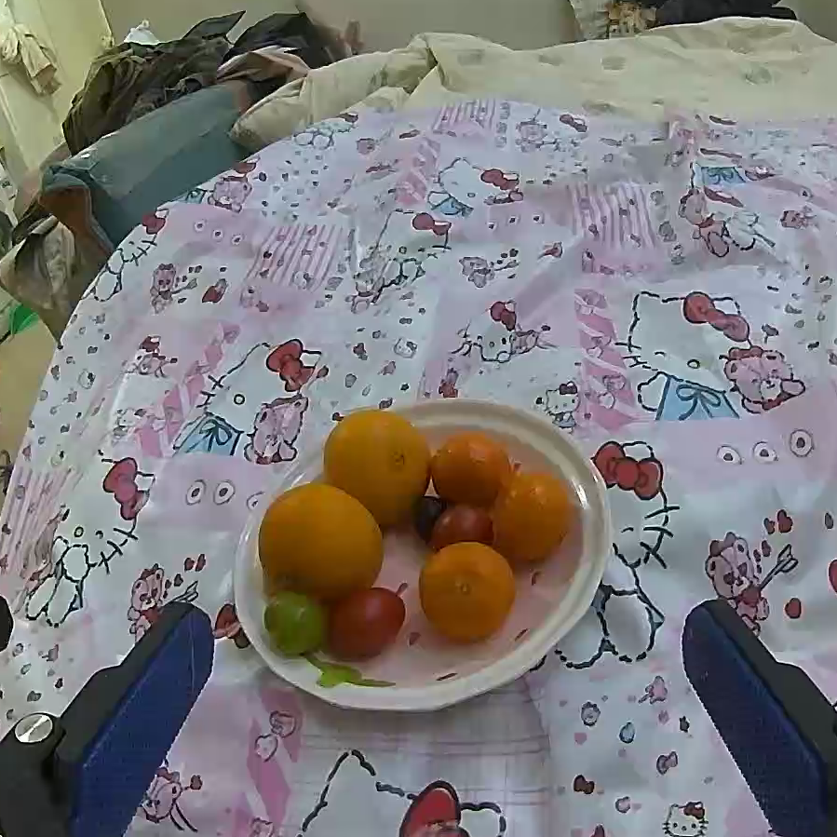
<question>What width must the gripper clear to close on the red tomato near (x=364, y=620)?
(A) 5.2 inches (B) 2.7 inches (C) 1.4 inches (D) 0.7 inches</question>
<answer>C</answer>
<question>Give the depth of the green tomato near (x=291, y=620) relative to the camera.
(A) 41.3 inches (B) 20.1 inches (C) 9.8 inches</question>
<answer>C</answer>
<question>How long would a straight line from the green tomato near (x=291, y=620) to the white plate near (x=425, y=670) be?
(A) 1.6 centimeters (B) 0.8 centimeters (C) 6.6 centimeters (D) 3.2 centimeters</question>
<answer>C</answer>
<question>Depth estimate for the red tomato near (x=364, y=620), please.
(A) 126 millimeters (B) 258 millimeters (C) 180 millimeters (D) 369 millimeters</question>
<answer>B</answer>
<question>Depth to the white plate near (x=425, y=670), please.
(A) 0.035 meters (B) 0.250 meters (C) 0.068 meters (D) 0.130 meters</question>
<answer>B</answer>
